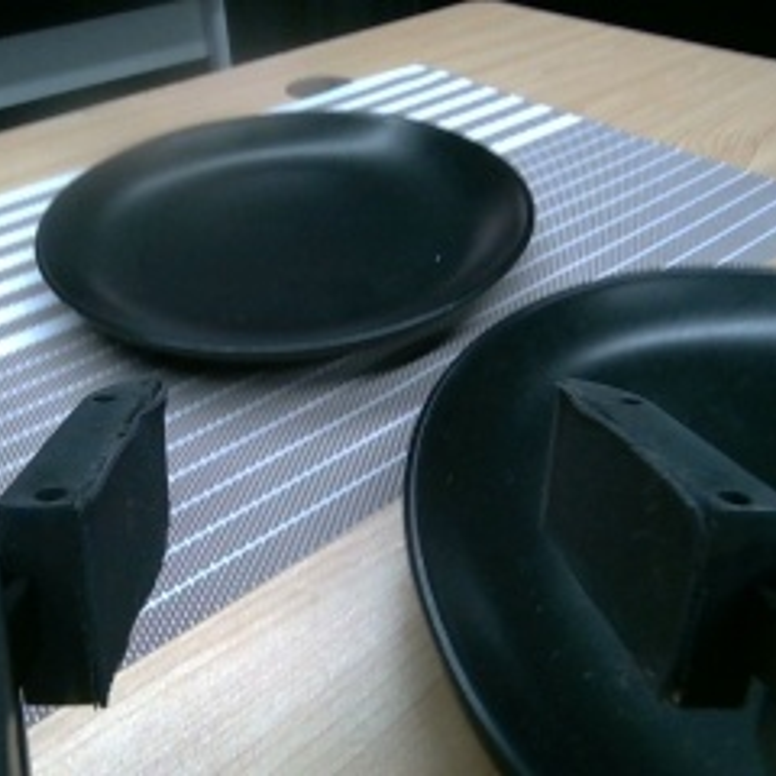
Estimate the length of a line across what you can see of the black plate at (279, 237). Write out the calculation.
Physical size ≈ 19.9 cm
Opposite edges: (40, 259), (527, 215)
Size in the image = √((527 − 40)² + (259 − 215)²) = 489 px
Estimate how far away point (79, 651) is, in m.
0.074
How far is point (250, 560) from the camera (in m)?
0.201
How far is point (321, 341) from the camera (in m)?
0.237
